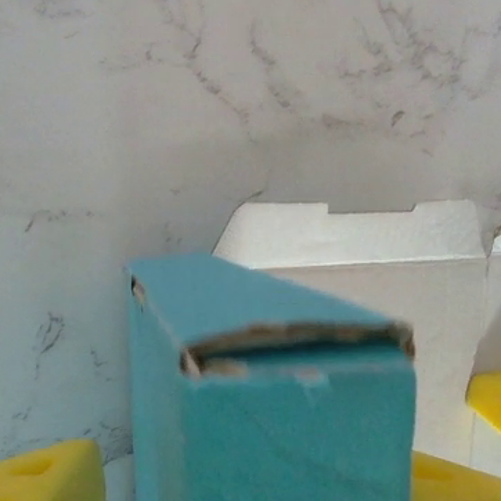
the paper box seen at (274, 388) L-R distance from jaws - right: 0.5 cm
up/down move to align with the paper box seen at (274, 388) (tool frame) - up: 3.5 cm
